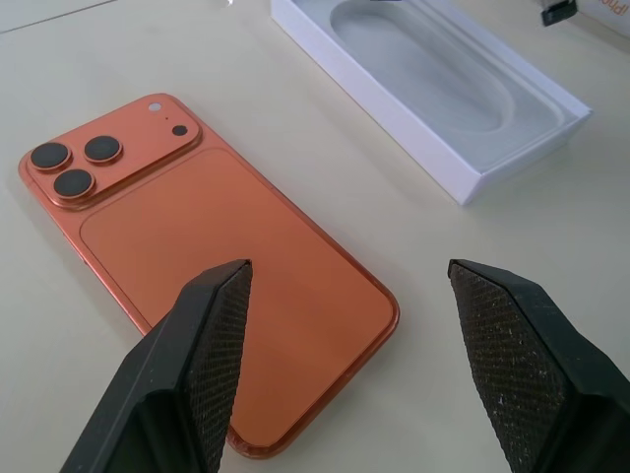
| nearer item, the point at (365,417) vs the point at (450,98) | the point at (365,417) |
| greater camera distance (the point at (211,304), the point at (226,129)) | the point at (226,129) |
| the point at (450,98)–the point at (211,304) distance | 0.214 meters |
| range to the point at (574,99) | 0.217 meters |
